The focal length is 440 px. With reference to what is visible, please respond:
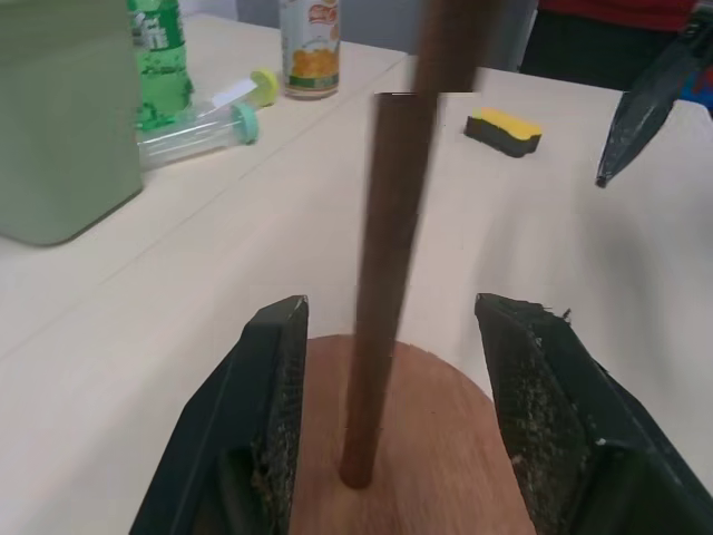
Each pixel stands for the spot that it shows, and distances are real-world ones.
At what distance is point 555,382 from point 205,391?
5.3 centimetres

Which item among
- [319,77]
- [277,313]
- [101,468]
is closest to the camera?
[277,313]

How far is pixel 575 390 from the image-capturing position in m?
0.06

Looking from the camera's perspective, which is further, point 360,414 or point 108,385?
point 108,385

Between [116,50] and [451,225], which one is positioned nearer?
[116,50]

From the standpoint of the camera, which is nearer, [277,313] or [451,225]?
[277,313]

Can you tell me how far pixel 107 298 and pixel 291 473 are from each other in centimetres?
21.8

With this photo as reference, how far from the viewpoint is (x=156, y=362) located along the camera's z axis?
0.22 metres

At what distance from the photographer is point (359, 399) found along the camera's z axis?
0.12 meters

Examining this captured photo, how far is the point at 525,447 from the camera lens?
0.08 m

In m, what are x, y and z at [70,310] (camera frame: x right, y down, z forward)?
(-0.159, 0.023, 0.242)

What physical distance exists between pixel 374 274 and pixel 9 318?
0.800 ft

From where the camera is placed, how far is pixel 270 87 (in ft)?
1.44

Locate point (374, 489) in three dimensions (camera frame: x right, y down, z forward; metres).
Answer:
(0.007, 0.083, 0.163)

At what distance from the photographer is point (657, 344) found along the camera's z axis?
0.778ft

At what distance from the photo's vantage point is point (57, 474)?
0.578 ft

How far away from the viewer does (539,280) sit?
0.28 metres

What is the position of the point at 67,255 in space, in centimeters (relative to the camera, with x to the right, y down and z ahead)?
(-18.2, -0.9, 27.4)

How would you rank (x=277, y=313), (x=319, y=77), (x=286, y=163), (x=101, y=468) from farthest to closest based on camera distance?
1. (x=319, y=77)
2. (x=286, y=163)
3. (x=101, y=468)
4. (x=277, y=313)

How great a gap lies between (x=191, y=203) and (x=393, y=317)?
26.8 centimetres

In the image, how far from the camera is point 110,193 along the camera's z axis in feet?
0.97

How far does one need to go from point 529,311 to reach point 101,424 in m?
0.19
